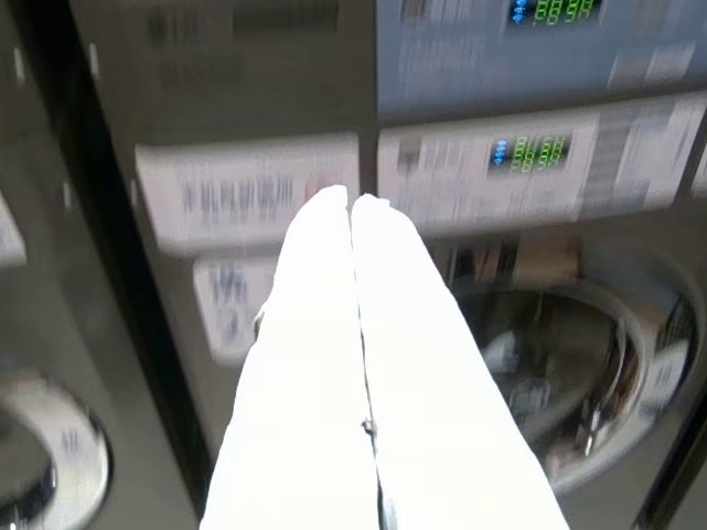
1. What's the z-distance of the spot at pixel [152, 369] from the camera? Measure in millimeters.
About 855 millimeters
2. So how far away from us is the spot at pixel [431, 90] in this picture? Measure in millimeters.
About 581 millimeters
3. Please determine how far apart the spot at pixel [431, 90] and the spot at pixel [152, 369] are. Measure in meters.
About 0.484 meters
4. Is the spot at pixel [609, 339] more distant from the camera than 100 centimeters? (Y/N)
N
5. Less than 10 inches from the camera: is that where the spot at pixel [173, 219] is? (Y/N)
N
